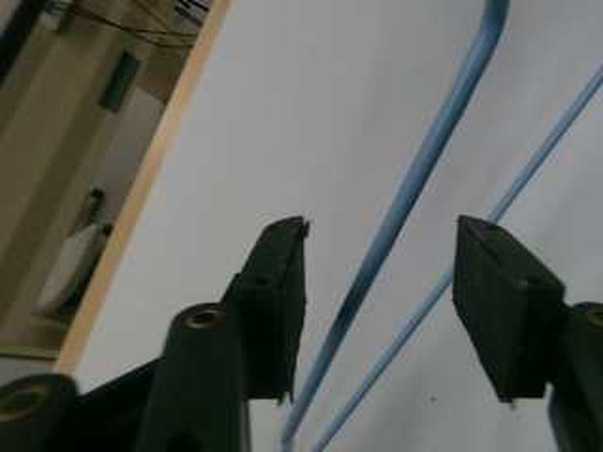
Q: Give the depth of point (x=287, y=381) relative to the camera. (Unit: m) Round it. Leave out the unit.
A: 0.08
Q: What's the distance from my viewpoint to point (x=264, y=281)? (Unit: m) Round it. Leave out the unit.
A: 0.08
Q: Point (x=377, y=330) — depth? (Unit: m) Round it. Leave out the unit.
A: 0.22
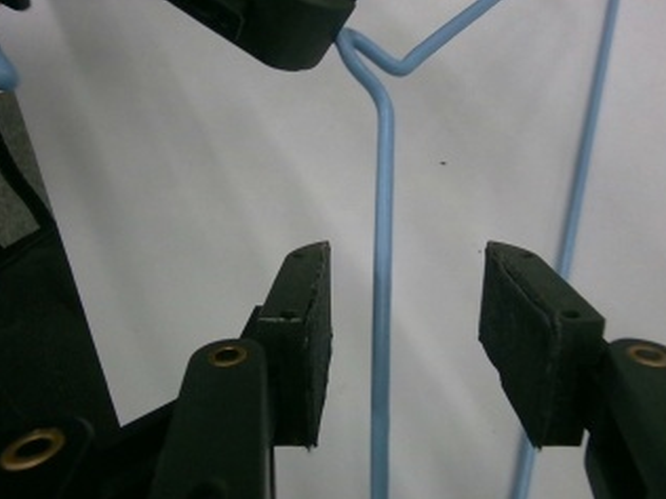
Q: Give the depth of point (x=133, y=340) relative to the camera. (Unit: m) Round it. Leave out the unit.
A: 0.17
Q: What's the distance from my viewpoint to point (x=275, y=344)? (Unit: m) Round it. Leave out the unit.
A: 0.07
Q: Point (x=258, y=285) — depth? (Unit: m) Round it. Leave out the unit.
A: 0.18
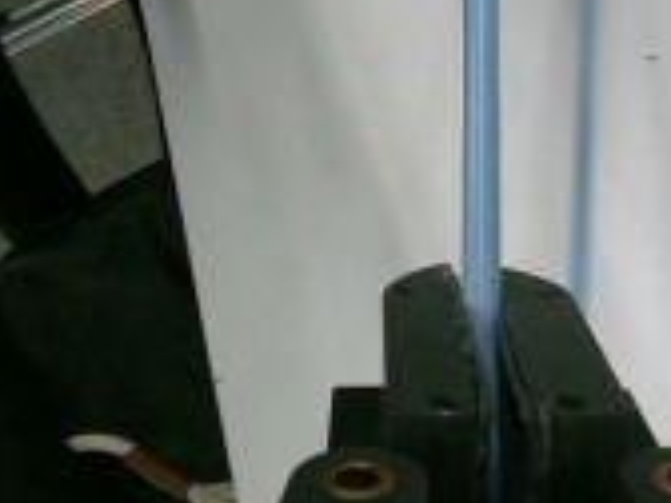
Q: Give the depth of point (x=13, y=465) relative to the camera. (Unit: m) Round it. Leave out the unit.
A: 0.33
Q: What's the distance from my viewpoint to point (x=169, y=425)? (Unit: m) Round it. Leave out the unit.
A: 0.36
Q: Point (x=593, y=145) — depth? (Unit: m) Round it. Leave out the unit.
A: 0.25
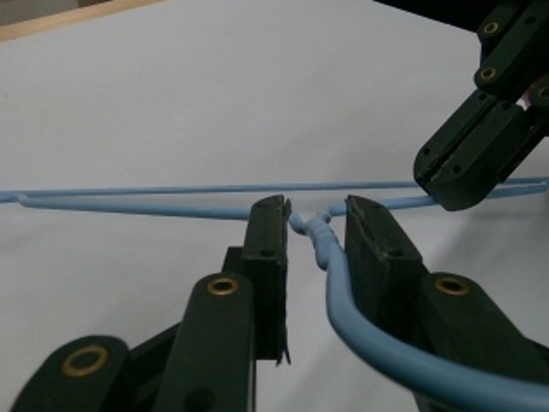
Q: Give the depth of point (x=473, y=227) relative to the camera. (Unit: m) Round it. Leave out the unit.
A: 0.22
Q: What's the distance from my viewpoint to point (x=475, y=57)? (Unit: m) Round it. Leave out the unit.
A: 0.39
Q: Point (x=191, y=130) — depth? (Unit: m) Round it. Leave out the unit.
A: 0.28
